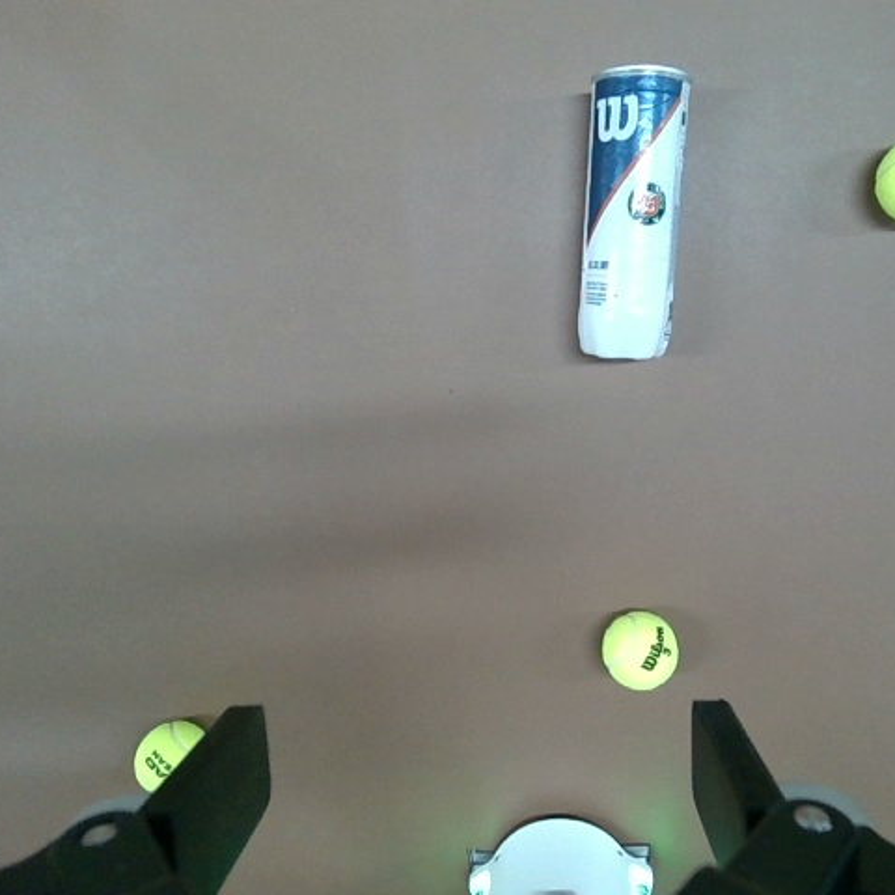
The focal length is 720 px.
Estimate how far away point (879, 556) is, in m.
0.663
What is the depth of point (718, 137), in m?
0.589
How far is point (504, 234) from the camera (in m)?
0.611
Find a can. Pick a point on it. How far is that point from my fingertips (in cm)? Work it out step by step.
Where the fingertips would meet: at (480, 713), depth ~ 16.4 cm
Can: at (638, 101), depth ~ 51.6 cm
Ahead = object depth - fingertip depth = 51.6 - 16.4 = 35.2 cm
Right of the fingertips ~ 9.0 cm
Down from the fingertips ~ -31.1 cm
Straight-line distance = sqrt(ahead**2 + right**2 + down**2) = sqrt(35.2**2 + 9.0**2 + (-31.1)**2) = 47.8 cm
